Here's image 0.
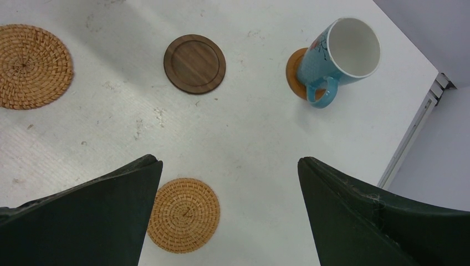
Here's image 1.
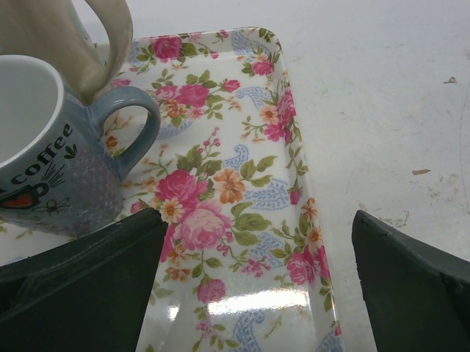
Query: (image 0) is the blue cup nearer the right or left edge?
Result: right
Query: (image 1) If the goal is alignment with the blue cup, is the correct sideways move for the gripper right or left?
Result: left
